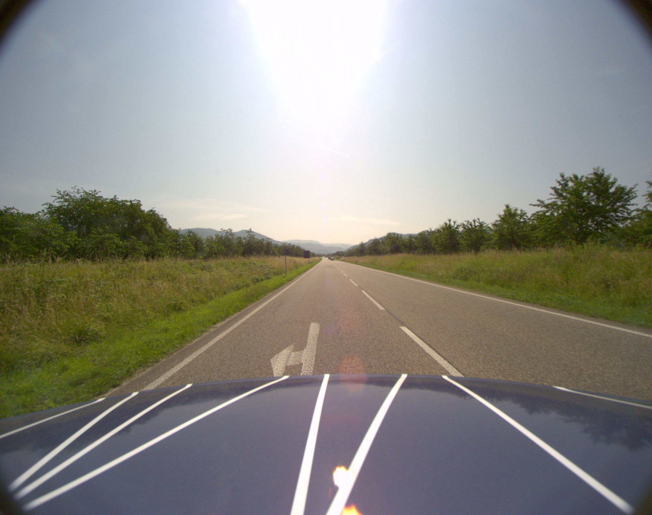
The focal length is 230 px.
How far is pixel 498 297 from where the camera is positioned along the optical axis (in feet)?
27.6

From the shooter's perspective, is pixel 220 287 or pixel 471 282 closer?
pixel 220 287

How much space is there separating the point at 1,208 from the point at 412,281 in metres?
43.7

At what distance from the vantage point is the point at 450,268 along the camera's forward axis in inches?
633

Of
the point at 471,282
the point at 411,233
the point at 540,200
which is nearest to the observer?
the point at 471,282

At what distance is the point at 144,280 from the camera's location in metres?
8.45

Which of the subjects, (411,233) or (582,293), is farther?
(411,233)

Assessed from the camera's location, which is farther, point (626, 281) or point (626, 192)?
point (626, 192)

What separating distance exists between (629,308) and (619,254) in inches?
168

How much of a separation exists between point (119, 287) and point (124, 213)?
137 ft

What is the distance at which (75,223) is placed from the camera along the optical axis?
115 ft

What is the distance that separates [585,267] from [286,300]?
468 inches

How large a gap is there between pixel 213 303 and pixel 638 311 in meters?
13.2

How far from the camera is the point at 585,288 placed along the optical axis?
7.83 metres

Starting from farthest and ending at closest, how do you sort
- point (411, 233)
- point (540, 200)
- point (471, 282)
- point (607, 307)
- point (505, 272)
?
point (411, 233) → point (540, 200) → point (471, 282) → point (505, 272) → point (607, 307)

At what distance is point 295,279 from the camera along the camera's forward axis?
18.6 metres

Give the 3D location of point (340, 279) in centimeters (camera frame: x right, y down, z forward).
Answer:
(98, 149, 1750)

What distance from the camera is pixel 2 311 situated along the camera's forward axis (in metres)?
4.44

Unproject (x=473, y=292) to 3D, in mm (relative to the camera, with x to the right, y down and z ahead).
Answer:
(6350, 1420, 9960)

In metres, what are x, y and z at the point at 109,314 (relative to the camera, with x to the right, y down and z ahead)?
(-5.71, 1.42, 5.99)

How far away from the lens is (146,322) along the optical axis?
20.8 feet

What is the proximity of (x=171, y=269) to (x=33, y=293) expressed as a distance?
4968 mm

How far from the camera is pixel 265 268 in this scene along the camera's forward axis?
20.0 m
